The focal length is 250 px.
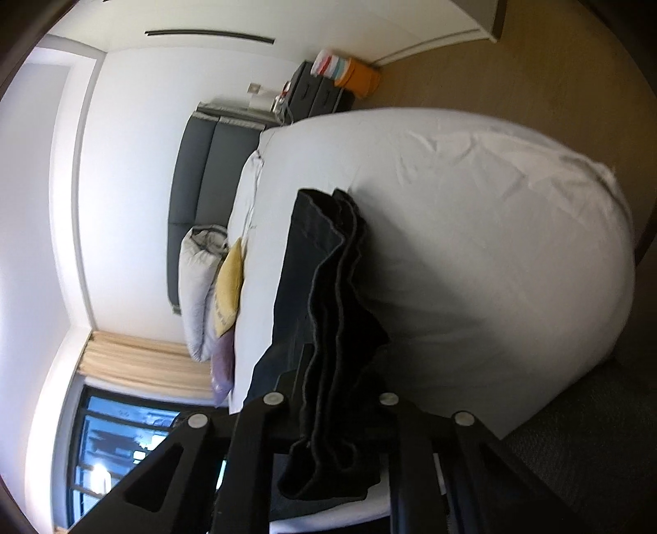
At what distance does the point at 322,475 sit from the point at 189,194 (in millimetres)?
2213

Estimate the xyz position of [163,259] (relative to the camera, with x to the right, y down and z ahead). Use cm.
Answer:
(-166.5, -24.1, 214.4)

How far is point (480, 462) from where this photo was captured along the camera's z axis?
0.047 metres

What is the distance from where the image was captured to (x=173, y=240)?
192.7cm

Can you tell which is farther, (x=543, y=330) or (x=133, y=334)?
(x=133, y=334)

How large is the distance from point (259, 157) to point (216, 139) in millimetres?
522

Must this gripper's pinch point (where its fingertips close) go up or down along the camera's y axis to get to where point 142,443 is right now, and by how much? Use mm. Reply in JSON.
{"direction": "down", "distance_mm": 1832}

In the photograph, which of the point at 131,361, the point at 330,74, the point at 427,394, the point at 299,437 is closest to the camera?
the point at 299,437

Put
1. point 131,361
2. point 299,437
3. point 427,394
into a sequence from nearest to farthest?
point 299,437
point 427,394
point 131,361

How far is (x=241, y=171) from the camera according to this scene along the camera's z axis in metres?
1.776

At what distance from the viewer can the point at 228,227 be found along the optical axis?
1772mm

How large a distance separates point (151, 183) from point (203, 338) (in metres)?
1.481

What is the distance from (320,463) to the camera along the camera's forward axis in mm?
66

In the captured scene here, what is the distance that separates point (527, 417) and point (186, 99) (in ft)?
8.346

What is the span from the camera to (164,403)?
214.7 centimetres

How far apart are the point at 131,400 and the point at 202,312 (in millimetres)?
1725

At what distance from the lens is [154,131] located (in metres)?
1.521

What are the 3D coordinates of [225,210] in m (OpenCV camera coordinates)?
(-0.849, -0.593, 1.882)

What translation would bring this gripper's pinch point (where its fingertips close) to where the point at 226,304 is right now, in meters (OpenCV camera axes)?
(-0.491, 0.060, 0.999)

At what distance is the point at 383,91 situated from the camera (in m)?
1.234

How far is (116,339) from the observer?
222.9 centimetres

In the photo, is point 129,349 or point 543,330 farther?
point 129,349

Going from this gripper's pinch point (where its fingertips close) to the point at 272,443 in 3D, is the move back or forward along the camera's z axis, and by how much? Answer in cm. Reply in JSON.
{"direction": "back", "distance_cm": 6.4}

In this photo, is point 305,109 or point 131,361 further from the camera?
point 131,361

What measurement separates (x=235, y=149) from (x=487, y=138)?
6.705ft

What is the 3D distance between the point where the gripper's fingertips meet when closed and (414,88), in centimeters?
140.7

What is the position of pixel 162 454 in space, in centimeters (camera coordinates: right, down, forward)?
(-4.8, 4.9, 4.8)
